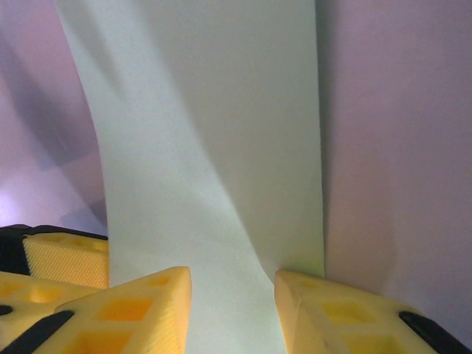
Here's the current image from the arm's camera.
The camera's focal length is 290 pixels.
- Do we move right or left to line up with the paper sheet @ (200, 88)?
- left
- How far forward of the tool tip is the paper sheet, along the tool axis? (in cm)
- 1.2 cm
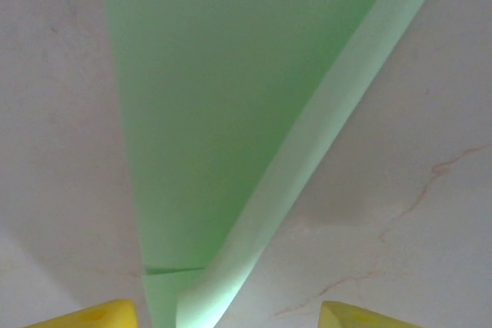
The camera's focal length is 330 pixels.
- How far forward of the tool tip is the paper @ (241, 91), along the tool axis? (in cm)
- 3.5 cm
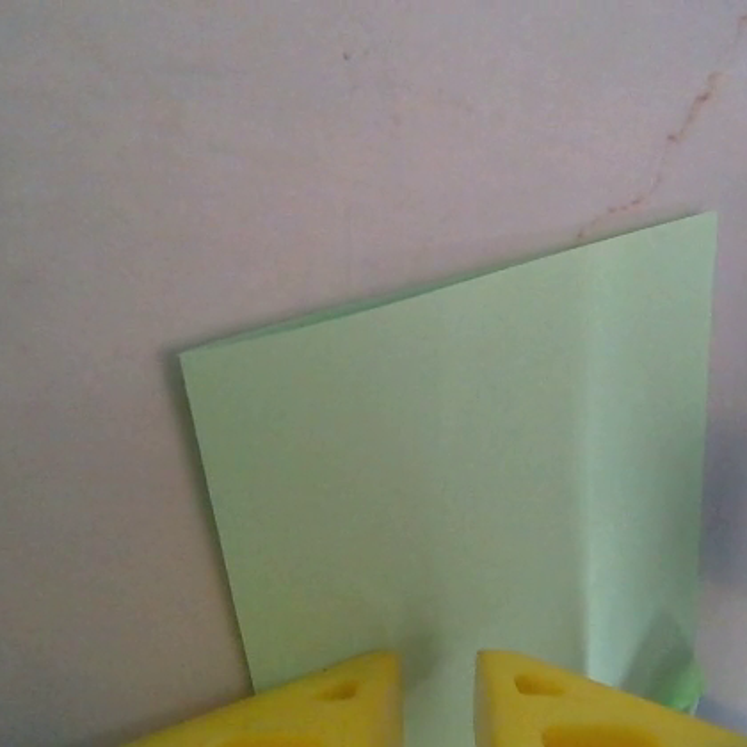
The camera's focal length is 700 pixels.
- How far forward of the tool tip is the pale green paper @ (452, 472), along the tool axis? (in cm)
- 1.2 cm
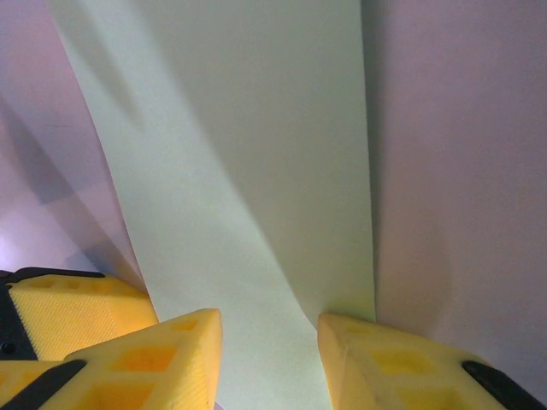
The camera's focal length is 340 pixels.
- How far forward of the tool tip is the paper sheet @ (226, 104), along the tool axis? (in cm)
- 1.2 cm
